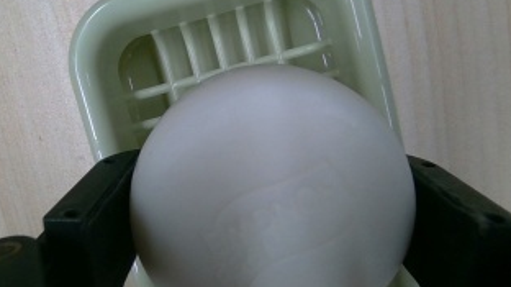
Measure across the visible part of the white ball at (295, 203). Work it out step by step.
True size ≈ 5.8 cm
Edges: (131, 203), (413, 203)
Size in the image = 413 - 131 = 282 px
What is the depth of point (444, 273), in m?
0.071
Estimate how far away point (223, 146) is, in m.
0.065
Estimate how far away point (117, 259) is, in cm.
7.5
